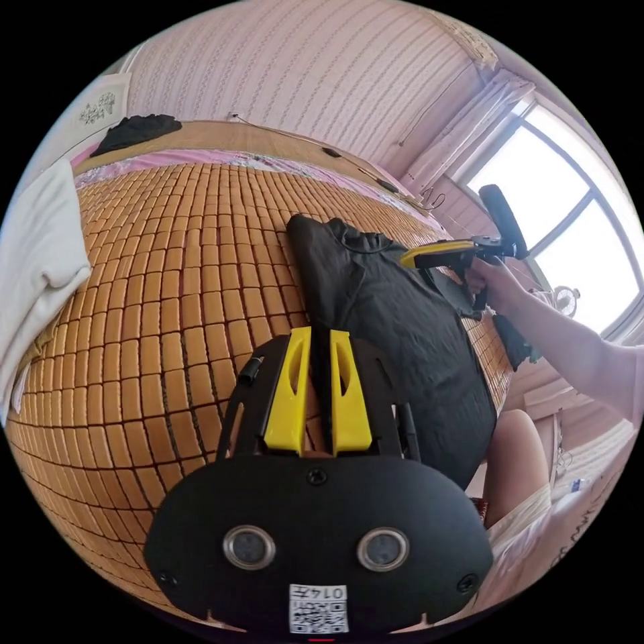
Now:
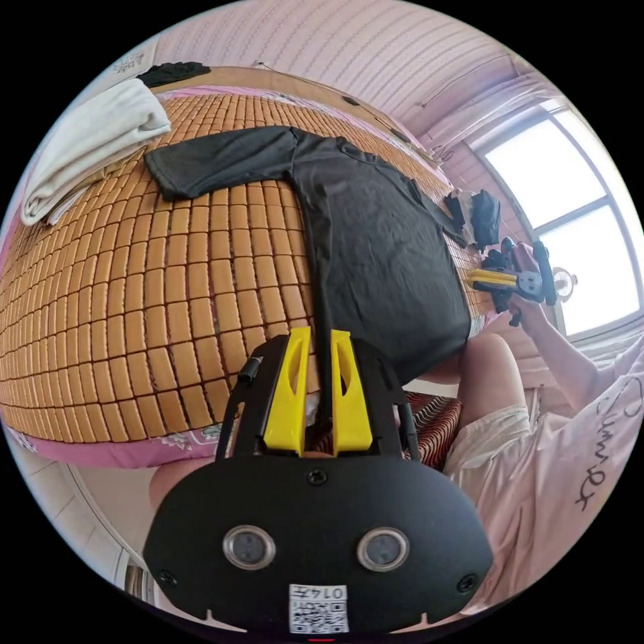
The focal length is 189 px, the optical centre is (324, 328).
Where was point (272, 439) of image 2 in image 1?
on the gripper
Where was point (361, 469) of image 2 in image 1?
on the gripper
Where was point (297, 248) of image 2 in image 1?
hidden
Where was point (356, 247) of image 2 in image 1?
hidden
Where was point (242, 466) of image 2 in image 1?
on the gripper
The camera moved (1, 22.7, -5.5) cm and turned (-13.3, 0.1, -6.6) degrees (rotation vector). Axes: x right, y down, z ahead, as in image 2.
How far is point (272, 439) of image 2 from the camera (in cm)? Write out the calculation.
In image 1: it moves with the camera, so can't triangulate
Depth by eye ≈ 6.0 cm
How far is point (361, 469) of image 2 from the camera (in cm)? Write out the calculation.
In image 1: it moves with the camera, so can't triangulate
Depth by eye ≈ 4.7 cm
